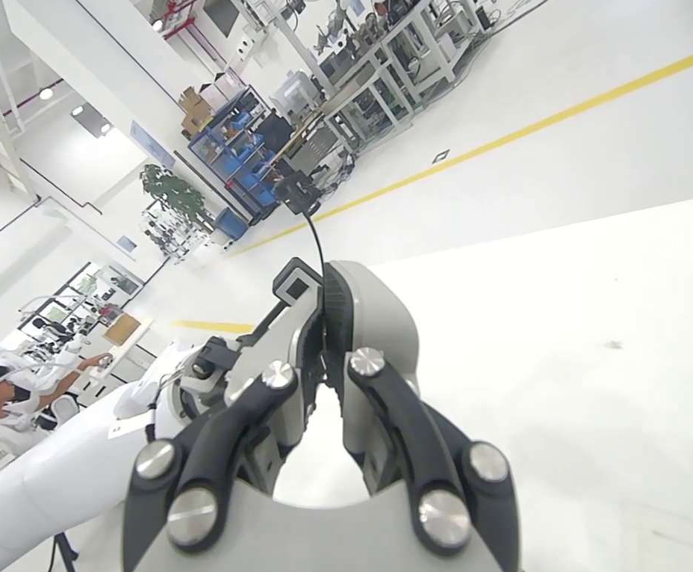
- nearer of pixel column 482, row 57 and pixel column 627, row 170: pixel column 627, row 170
- more distant of pixel column 334, row 26 / pixel column 249, row 76: pixel column 249, row 76
- pixel column 692, row 158 or pixel column 391, row 223 farther away: pixel column 391, row 223
